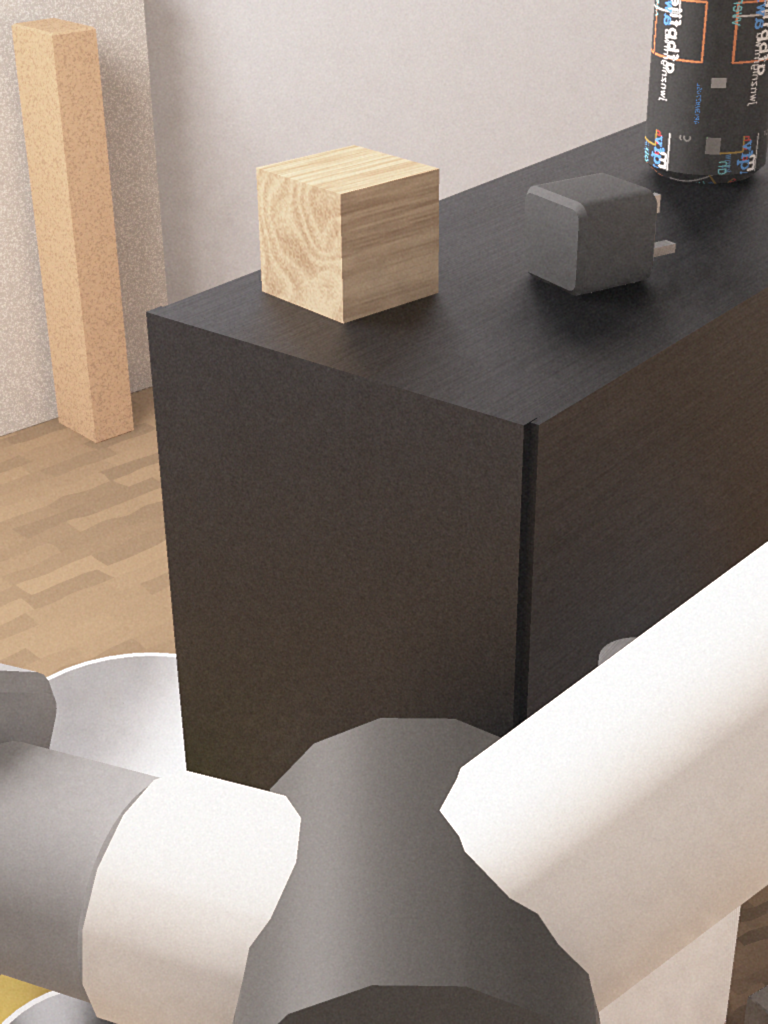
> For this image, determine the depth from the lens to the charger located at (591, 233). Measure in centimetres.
Roughly 63.0 centimeters.
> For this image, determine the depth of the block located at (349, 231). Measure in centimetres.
Roughly 60.5 centimeters.
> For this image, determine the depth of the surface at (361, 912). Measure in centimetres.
Roughly 31.1 centimeters.
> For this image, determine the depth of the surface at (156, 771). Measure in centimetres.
Roughly 97.6 centimeters.
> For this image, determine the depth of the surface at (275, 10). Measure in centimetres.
Roughly 308.5 centimeters.
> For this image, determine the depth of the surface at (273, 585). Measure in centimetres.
Roughly 64.8 centimeters.
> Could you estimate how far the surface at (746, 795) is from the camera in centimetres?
Roughly 32.3 centimeters.
